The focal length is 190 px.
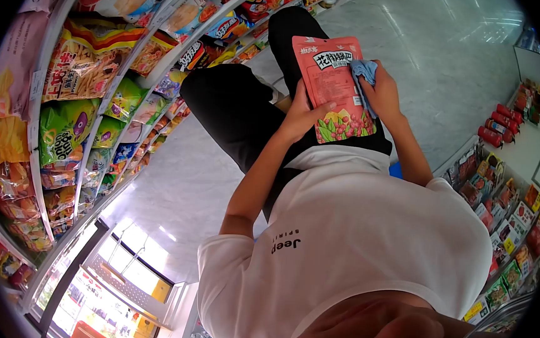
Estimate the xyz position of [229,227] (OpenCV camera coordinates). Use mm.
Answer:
(-92, 133, 418)

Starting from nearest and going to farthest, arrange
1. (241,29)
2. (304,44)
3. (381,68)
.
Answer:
(381,68), (304,44), (241,29)

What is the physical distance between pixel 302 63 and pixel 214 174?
1166 millimetres

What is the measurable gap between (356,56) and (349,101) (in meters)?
0.129

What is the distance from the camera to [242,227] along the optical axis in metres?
0.420

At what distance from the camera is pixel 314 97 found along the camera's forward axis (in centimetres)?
38.5

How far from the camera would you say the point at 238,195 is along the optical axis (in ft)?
1.417

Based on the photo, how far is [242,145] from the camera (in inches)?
19.25

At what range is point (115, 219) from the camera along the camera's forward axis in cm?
181.7

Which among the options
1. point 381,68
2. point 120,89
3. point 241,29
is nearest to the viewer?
point 381,68

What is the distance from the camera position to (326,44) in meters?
0.367

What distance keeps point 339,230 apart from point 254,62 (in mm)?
1069

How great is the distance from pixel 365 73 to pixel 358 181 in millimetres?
222

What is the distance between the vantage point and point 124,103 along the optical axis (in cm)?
43.4

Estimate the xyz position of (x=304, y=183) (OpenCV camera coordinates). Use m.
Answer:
(0.067, 0.029, 0.374)

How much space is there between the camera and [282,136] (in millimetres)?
395

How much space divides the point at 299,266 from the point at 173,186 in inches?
60.18

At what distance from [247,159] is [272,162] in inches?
4.43

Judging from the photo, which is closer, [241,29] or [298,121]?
[298,121]

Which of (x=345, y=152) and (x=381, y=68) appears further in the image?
(x=345, y=152)

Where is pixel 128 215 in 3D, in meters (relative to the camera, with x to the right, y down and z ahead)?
(-1.750, 0.590, 1.864)

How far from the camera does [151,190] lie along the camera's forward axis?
1.580m
